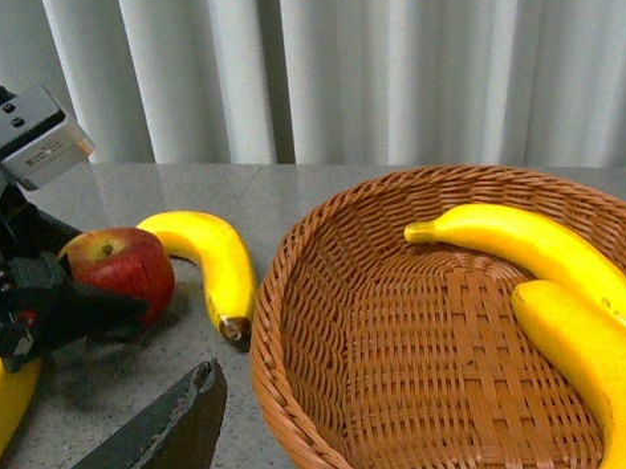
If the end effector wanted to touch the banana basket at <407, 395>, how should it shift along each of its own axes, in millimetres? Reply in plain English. Move 7 millimeters right, 144 millimeters down and 137 millimeters forward.
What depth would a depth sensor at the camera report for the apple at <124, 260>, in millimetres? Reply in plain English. The depth is 333 millimeters.
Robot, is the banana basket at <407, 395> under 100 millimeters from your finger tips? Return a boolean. False
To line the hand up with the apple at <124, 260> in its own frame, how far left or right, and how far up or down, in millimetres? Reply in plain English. To center the apple at <124, 260> on the tool axis, the gripper moves 171 millimeters left and 101 millimeters down.
